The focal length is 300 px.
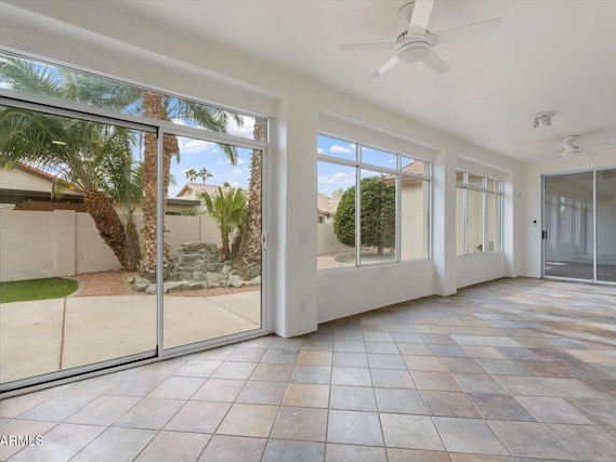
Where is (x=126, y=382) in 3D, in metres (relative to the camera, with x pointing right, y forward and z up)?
(-1.45, 2.40, -1.21)

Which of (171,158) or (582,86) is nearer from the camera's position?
(171,158)

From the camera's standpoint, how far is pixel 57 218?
2432 mm

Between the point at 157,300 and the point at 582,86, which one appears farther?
the point at 582,86

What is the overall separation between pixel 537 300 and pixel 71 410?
631 cm

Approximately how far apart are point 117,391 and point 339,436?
170cm

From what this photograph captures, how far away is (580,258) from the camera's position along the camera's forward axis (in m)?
6.90

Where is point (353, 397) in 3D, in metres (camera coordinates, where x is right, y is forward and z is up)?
(0.33, 2.19, -1.22)

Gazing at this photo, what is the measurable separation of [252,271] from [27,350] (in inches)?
76.0

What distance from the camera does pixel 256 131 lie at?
3363 millimetres

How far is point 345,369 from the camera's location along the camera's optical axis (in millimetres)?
2613

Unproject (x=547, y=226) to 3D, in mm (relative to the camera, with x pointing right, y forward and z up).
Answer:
(5912, 7329, 111)

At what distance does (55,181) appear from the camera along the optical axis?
2.42m

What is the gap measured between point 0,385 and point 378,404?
2.74 metres

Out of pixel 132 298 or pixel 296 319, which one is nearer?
pixel 132 298

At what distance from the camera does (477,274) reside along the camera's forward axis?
6558mm

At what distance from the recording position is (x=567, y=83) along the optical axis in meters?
3.40

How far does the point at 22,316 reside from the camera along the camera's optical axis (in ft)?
7.58

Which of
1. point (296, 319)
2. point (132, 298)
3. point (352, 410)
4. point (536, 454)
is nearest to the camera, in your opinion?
point (536, 454)

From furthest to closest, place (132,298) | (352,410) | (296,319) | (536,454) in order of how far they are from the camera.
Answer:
(296,319)
(132,298)
(352,410)
(536,454)

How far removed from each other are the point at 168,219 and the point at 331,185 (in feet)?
7.00

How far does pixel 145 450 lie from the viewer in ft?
5.47

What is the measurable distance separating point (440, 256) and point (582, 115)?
2883 millimetres
